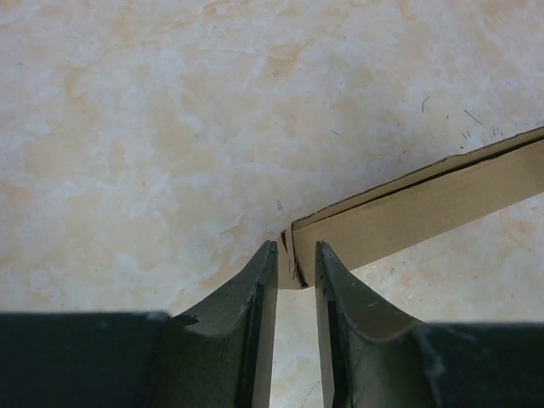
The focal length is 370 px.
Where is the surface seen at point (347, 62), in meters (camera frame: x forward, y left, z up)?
(0.373, -0.078, 0.146)

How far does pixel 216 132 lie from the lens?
34.1cm

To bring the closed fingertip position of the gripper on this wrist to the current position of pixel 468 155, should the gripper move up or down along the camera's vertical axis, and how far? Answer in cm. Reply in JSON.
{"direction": "up", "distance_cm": 4.7}

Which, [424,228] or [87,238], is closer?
[424,228]

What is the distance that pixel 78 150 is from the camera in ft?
1.072

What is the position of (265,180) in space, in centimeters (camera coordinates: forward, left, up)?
(33.4, 0.5, 2.1)

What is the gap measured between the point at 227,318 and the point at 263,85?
314 mm

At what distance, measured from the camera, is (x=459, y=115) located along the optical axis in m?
0.368

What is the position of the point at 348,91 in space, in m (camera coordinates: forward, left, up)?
(0.364, -0.077, 0.113)

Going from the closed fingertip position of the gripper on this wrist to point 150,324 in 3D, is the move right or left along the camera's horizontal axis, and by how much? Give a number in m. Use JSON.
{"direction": "left", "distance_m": 0.021}

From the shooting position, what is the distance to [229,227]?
1.051 feet

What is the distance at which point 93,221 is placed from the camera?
31.3cm

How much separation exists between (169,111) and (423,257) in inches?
10.59

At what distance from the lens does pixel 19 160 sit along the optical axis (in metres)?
0.321

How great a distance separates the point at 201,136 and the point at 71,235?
0.135m

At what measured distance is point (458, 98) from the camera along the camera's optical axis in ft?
1.225

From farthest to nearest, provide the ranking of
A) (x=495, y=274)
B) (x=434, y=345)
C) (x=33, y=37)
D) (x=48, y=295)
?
(x=33, y=37), (x=495, y=274), (x=48, y=295), (x=434, y=345)

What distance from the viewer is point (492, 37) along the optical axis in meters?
0.398

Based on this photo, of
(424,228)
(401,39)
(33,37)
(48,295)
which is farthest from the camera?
(401,39)

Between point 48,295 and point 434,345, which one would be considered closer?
point 434,345

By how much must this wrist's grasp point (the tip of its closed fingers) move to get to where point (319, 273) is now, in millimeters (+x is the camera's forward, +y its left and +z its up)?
(-10, -8, -7)

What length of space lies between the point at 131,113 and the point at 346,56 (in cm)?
21.9

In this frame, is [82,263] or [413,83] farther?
[413,83]

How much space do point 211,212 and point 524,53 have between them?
0.392 metres

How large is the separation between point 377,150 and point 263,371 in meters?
0.288

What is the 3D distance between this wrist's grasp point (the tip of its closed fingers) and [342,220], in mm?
50

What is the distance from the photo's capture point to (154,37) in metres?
0.361
